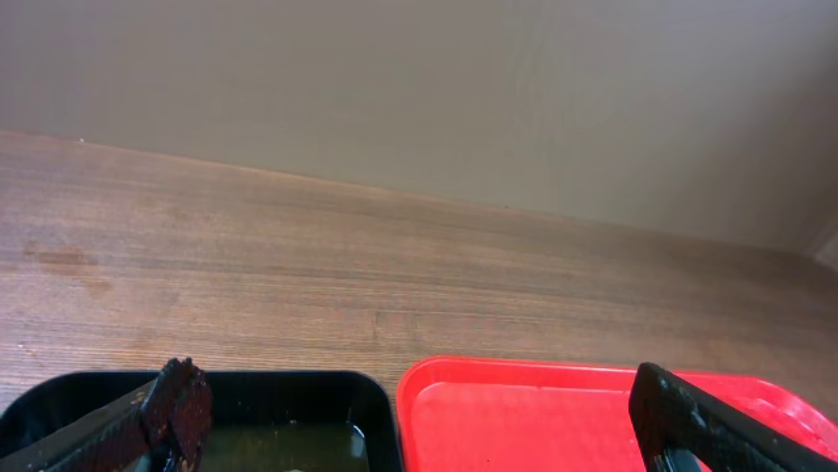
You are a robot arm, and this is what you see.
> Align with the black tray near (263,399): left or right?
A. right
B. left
B.
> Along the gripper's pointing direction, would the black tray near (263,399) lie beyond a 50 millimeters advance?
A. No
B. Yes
B.
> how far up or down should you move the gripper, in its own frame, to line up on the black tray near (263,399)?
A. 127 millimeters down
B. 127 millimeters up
A.
